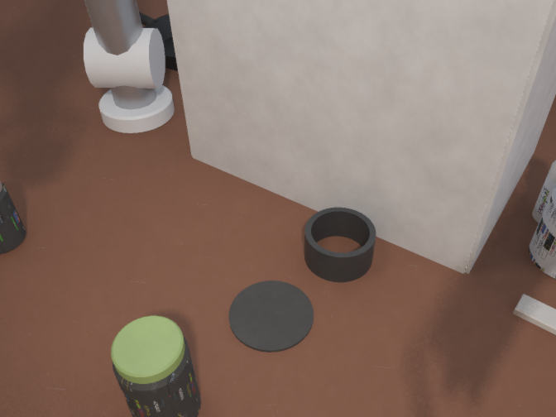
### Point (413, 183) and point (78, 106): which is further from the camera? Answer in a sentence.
Point (78, 106) sits farther back.

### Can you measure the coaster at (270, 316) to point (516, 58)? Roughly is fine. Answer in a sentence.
They're about 39 centimetres apart.

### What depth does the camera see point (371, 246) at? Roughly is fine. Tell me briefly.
About 68 centimetres.

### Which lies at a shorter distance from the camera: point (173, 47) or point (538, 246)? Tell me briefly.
point (538, 246)

